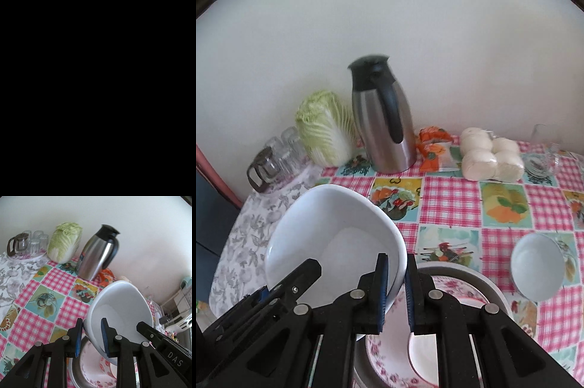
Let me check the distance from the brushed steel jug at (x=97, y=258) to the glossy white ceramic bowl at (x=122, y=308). About 270 millimetres apart.
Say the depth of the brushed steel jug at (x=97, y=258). Estimated at 363 millimetres.
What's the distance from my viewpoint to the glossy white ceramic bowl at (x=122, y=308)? 157 millimetres.
